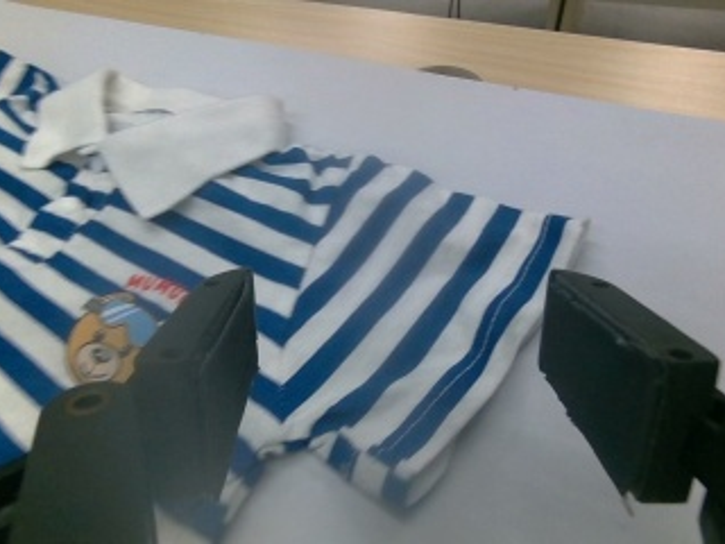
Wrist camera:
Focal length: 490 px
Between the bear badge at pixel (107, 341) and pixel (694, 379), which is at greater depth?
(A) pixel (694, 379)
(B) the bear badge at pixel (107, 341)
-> B
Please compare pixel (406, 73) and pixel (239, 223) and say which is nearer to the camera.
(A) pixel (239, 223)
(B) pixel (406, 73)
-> A
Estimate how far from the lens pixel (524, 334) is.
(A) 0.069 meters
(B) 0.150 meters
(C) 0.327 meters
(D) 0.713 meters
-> B
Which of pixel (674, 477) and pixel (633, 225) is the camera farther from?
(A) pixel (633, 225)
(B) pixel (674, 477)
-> A
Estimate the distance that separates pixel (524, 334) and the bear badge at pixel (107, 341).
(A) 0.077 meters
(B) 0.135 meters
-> B
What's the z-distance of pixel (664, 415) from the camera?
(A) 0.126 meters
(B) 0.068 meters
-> B
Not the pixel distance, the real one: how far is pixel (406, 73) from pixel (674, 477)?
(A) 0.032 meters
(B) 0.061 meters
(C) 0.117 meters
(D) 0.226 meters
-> D
